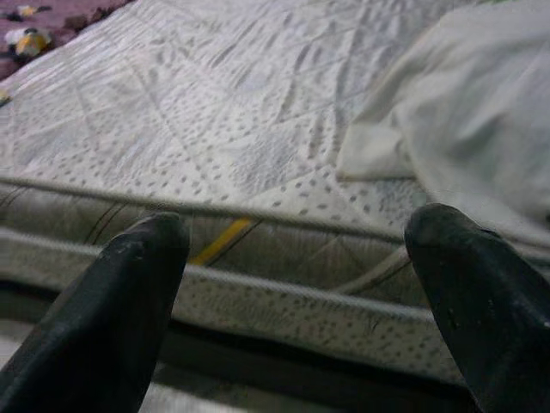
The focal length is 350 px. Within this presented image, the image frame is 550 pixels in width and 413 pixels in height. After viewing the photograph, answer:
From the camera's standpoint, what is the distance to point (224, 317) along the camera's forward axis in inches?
16.71

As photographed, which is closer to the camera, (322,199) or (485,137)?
(485,137)

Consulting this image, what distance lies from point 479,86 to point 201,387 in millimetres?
605

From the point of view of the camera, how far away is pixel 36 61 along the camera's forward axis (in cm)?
70.8

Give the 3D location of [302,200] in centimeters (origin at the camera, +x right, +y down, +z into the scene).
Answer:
(2.4, -0.6, 32.7)

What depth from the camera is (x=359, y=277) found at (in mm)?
306

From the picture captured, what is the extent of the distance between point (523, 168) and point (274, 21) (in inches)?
22.84

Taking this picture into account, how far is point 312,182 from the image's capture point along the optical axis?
342 millimetres

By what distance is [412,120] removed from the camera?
1.004 feet

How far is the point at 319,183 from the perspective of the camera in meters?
0.340

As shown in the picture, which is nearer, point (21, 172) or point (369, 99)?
point (369, 99)

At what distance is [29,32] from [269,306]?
0.772 metres

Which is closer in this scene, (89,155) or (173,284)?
(173,284)

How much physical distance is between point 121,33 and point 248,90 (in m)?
0.466

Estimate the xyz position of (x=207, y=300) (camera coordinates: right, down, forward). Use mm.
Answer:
(-80, 108, 405)

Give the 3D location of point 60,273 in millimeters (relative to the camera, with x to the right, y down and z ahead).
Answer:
(-289, 88, 467)

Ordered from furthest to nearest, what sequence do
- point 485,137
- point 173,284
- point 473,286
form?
point 485,137 > point 173,284 > point 473,286

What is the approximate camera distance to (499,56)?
0.851ft

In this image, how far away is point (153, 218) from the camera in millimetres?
91

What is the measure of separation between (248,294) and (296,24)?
53.2 centimetres

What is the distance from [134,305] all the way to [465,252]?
0.067 metres

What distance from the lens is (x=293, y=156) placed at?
37.5 cm

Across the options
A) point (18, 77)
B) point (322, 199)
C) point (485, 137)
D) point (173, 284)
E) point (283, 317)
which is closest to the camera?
point (173, 284)
